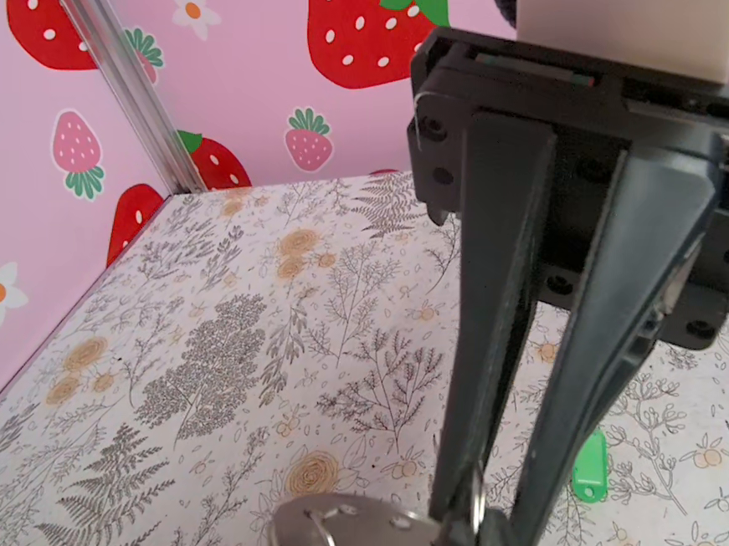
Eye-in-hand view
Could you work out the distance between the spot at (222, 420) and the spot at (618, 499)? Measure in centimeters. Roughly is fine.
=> 31
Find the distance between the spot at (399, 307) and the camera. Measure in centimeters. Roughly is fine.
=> 53
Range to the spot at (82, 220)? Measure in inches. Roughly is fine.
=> 29
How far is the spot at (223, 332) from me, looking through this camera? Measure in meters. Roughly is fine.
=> 0.58
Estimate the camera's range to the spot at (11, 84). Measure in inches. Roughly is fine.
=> 26
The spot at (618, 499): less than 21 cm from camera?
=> nope
